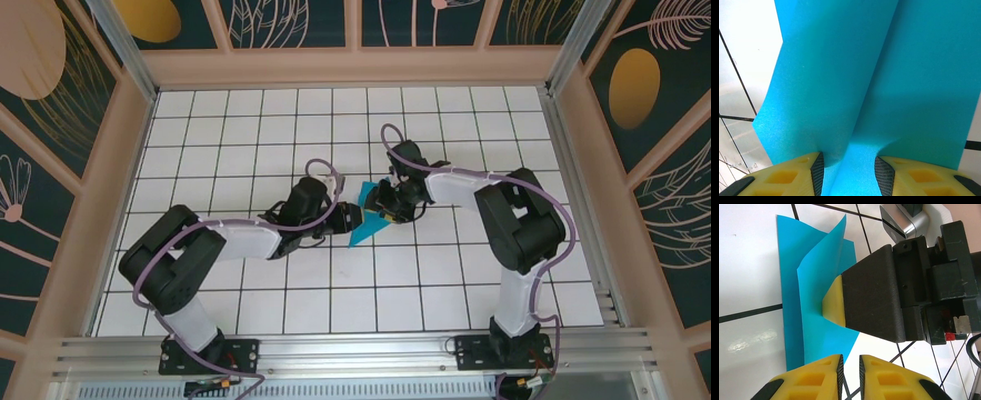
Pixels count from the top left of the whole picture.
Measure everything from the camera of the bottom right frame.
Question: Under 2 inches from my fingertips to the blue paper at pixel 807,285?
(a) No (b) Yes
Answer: a

